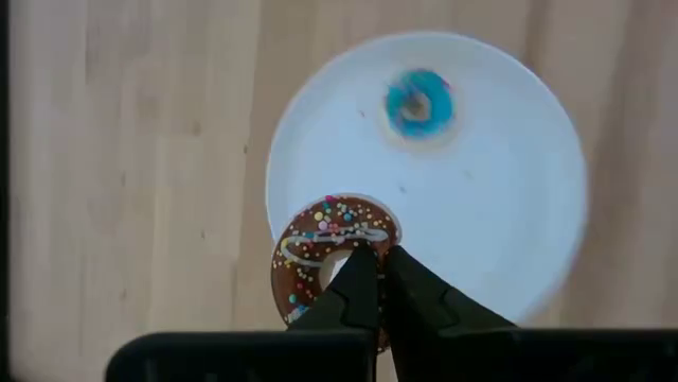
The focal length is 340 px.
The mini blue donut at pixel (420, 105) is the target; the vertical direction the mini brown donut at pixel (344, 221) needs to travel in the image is up.
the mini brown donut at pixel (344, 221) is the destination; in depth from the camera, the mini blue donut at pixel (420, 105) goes closer
